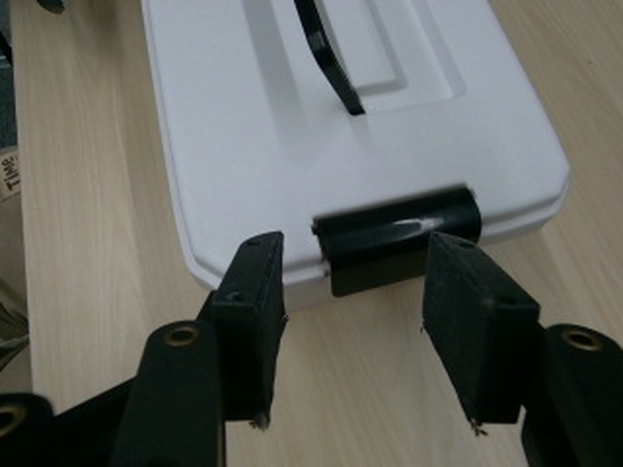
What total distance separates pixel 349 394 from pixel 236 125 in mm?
196

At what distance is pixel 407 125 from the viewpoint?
0.192 metres

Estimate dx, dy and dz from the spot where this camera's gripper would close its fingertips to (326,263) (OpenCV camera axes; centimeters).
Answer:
(-0.3, 0.4, 6.2)

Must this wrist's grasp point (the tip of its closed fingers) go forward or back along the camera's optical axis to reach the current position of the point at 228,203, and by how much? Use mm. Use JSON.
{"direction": "forward", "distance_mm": 64}

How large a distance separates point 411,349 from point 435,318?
0.219 metres

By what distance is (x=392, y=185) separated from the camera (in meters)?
0.180

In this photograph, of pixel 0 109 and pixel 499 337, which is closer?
pixel 499 337

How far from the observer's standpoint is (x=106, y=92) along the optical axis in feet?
1.201

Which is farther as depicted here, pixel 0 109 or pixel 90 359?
pixel 0 109

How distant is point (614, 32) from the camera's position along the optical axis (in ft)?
1.352

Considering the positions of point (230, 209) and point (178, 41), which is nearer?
point (230, 209)

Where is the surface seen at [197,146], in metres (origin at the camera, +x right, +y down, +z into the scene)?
(-0.050, -0.038, 0.185)

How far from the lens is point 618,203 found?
34.7 cm

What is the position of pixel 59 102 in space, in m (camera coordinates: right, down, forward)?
(-0.217, -0.113, 0.361)

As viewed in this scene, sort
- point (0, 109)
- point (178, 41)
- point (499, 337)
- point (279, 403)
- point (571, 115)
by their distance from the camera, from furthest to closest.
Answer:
point (0, 109), point (571, 115), point (279, 403), point (178, 41), point (499, 337)

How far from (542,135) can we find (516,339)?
0.502 ft

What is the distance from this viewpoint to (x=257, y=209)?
6.91 inches

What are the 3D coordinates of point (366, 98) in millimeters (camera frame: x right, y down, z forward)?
(26, -64, 201)

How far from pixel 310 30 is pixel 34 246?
0.275 metres

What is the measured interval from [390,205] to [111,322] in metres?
0.226

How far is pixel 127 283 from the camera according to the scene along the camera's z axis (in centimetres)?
30.9

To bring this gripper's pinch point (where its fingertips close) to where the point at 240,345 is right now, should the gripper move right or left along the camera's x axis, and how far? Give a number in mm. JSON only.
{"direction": "left", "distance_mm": 22}

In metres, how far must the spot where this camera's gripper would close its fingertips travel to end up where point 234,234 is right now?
0.072

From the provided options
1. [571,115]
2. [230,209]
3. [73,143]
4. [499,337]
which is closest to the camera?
[499,337]

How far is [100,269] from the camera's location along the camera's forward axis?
1.023ft

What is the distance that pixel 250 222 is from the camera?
17.4cm

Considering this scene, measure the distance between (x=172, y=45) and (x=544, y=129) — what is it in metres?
0.179
